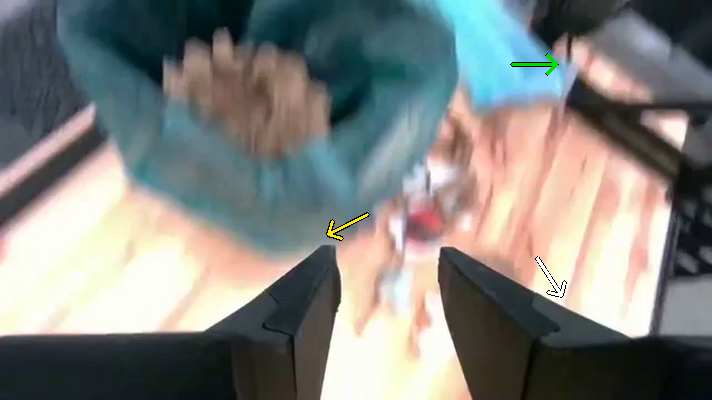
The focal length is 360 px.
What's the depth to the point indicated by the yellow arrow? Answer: 0.243 m
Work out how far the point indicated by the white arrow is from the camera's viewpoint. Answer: 0.504 m
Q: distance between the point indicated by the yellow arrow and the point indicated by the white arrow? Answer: 0.416 m
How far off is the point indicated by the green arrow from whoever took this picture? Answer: 0.542 m
